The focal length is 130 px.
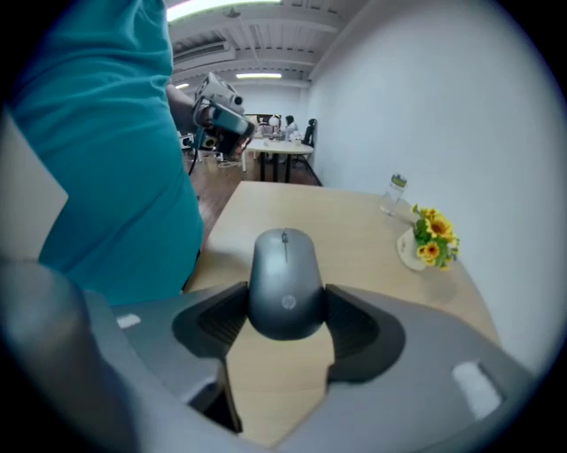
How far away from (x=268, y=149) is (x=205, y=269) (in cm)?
131.2

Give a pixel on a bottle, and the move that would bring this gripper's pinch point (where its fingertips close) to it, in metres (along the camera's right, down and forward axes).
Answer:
(396, 193), offset (0.480, -0.171, 0.355)

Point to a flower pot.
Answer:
(423, 242)

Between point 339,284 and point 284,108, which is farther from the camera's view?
point 284,108

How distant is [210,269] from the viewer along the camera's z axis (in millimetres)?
268

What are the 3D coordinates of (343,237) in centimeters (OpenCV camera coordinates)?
(17.8, 5.0, 38.5)

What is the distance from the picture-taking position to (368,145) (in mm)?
1060

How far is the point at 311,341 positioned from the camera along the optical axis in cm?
18.0

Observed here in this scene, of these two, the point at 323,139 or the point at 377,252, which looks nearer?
the point at 377,252

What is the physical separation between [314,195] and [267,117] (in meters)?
4.568

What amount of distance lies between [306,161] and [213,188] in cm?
248.4

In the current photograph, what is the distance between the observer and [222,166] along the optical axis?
2986 millimetres

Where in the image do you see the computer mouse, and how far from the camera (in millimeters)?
(284, 281), 83 millimeters

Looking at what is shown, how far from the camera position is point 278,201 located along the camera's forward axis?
1.668ft

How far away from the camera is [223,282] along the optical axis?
249 millimetres

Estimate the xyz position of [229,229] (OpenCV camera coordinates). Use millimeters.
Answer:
(-160, 25, 370)

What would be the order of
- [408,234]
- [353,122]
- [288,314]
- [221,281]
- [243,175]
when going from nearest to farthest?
[288,314], [221,281], [408,234], [353,122], [243,175]

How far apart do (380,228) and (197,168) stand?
12.450 feet

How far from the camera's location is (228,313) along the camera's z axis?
6.6 centimetres

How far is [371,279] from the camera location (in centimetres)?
27.8
